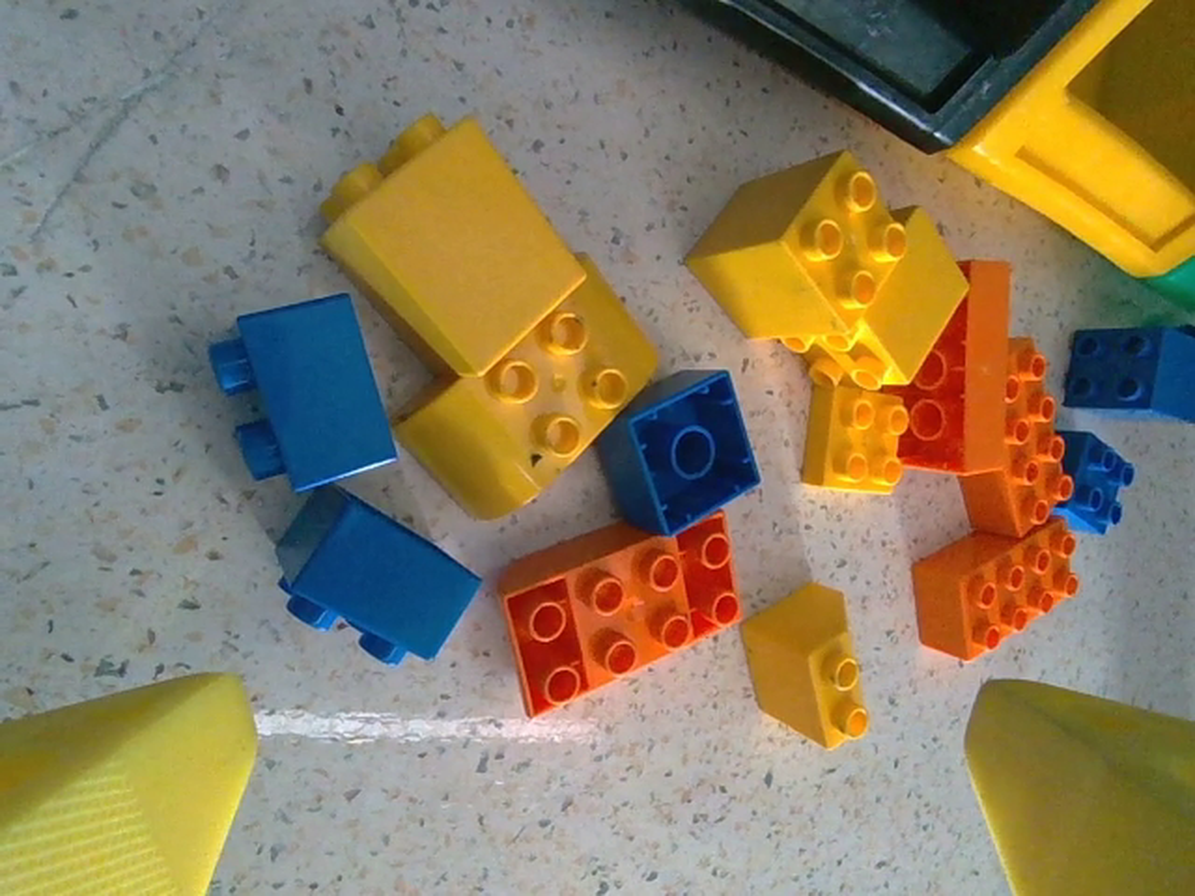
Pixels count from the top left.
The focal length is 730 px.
Q1. If the gripper drifted off the blue brick located at (355, 564) and ended up over the yellow lego located at (803, 663), which way did it drift, right or left?
A1. right

Q2. To widen the gap between the blue brick located at (355, 564) and the small blue lego located at (678, 458), which way in the picture should the blue brick located at (355, 564) be slid, left or right?
A2. left

